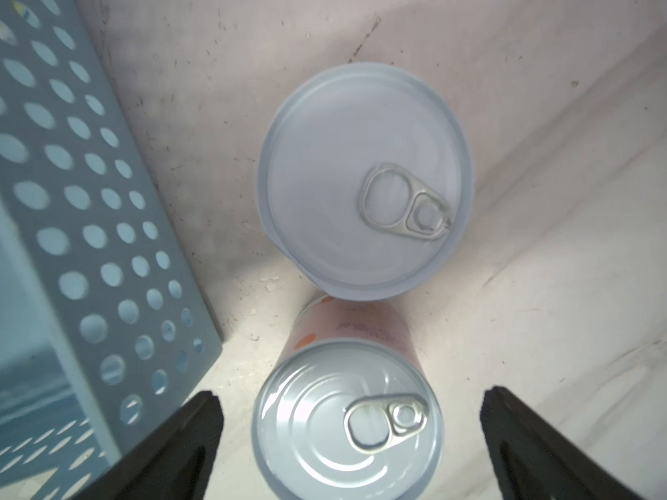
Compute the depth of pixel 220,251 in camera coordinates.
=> Seen from the camera, pixel 220,251 lies at a depth of 0.167 meters.
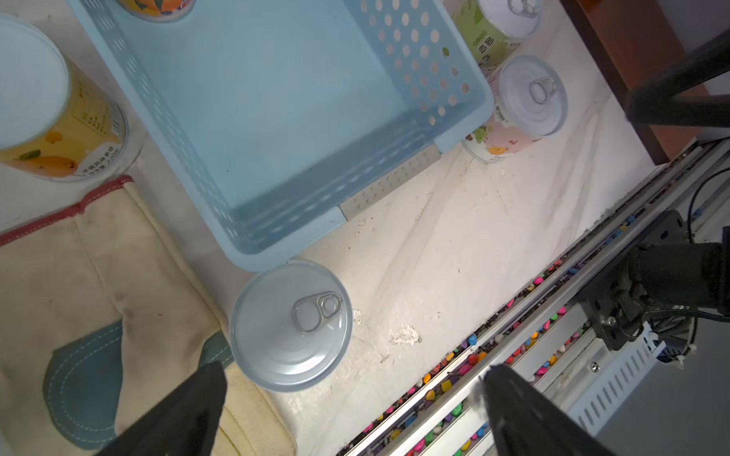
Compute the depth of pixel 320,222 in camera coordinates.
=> Seen from the camera, pixel 320,222 lies at a depth of 0.157 meters.
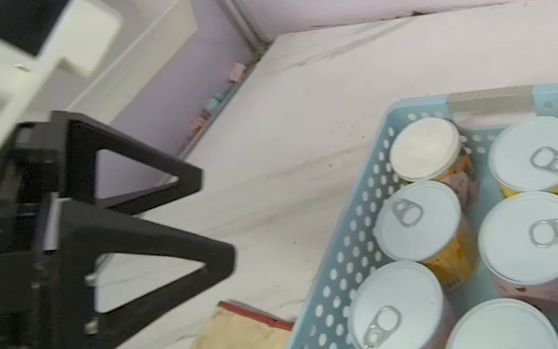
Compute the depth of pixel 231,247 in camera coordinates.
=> Seen from the camera, pixel 231,247 lies at a depth of 0.248 meters.
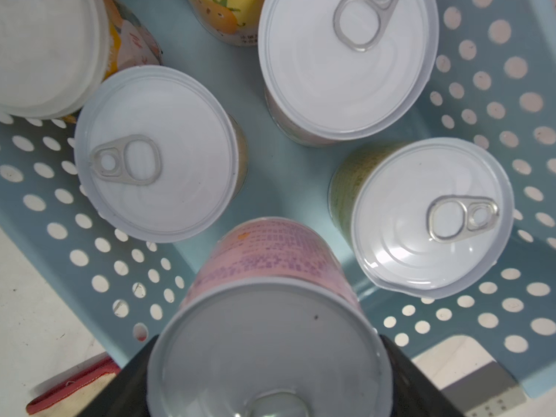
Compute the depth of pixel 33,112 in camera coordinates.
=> Seen from the camera, pixel 33,112 lies at a depth of 0.101 meters.
